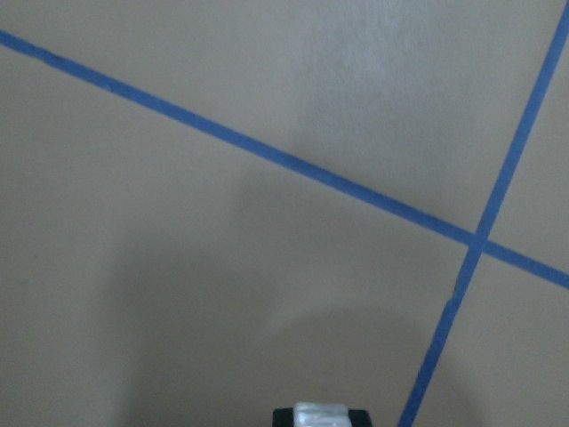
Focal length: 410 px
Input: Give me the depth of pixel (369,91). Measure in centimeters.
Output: It's about 29.7 cm away.
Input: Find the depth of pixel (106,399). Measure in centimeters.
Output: It's 28.8 cm away.
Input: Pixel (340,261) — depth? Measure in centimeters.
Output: It's 29.3 cm away.
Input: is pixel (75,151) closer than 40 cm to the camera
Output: Yes
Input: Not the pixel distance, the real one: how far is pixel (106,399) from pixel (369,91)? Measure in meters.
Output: Somewhere around 0.288 m.
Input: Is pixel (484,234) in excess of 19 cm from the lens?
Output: Yes
